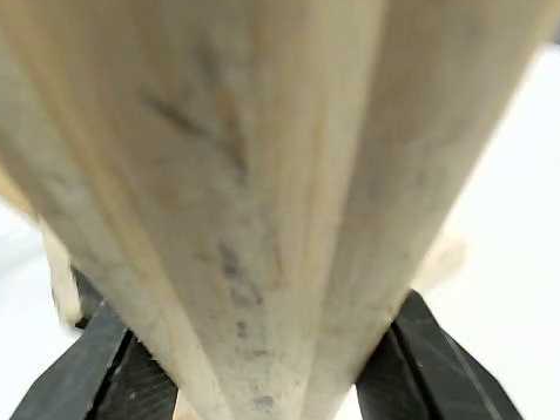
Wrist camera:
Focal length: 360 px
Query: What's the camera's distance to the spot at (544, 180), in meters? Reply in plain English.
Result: The range from the camera to the spot at (544, 180) is 0.304 m.
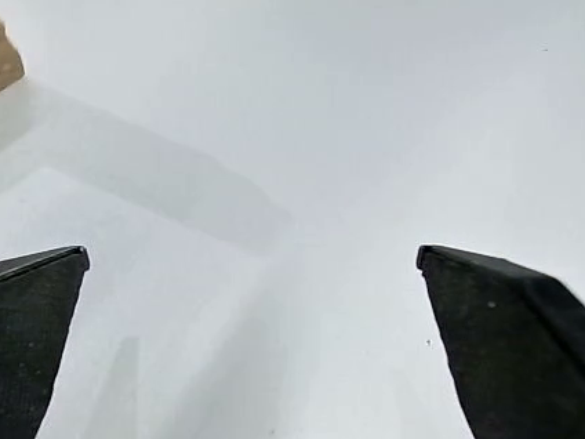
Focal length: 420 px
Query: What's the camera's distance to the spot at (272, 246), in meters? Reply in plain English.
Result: The range from the camera to the spot at (272, 246) is 0.154 m.
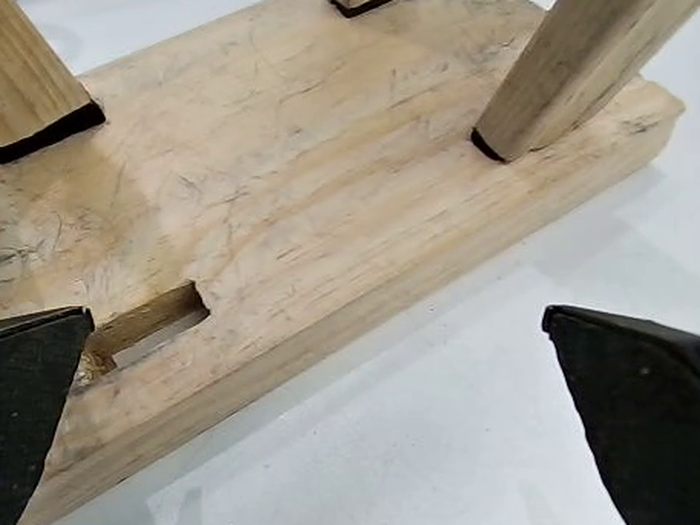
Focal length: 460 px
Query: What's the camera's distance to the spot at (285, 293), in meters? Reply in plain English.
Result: The range from the camera to the spot at (285, 293) is 0.126 m.
